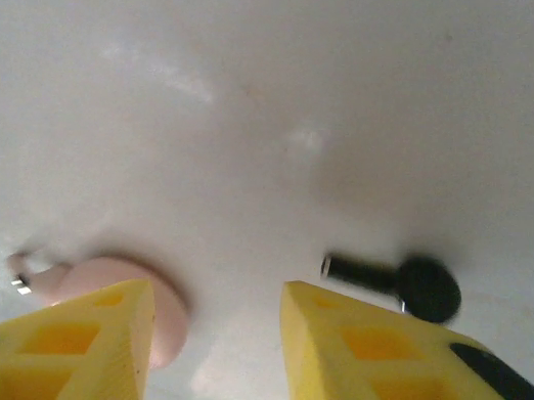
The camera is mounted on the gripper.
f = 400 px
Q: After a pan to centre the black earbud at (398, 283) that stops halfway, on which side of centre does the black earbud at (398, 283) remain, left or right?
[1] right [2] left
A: 1
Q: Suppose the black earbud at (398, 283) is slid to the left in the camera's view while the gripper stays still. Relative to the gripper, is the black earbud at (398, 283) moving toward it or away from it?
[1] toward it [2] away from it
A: 1
